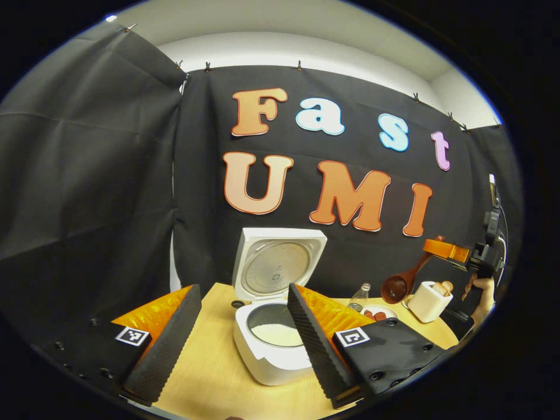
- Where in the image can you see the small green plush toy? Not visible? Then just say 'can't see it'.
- can't see it
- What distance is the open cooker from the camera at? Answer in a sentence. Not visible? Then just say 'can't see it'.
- I'd estimate 30.1 centimeters.
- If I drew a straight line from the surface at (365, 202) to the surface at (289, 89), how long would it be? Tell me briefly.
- Somewhere around 74.3 centimeters.
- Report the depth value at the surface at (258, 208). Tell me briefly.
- 85.4 centimeters from the camera.
